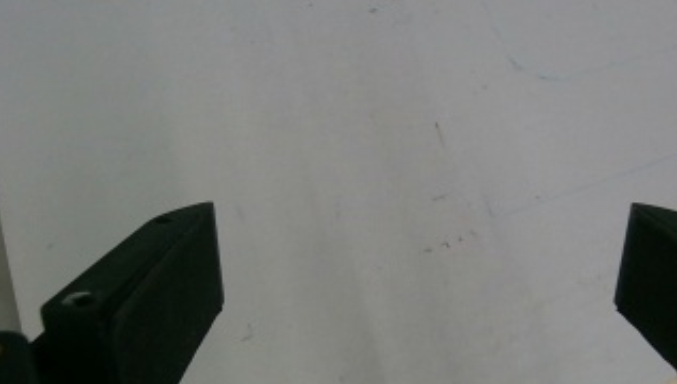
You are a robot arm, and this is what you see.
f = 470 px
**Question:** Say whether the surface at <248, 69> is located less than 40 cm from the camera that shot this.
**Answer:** yep

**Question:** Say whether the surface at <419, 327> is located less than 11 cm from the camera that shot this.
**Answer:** nope

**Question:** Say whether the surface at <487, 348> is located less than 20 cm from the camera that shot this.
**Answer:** nope

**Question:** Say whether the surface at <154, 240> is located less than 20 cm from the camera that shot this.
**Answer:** yep

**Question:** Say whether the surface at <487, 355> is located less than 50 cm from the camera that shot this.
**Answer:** yep

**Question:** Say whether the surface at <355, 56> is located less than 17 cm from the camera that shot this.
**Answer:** nope

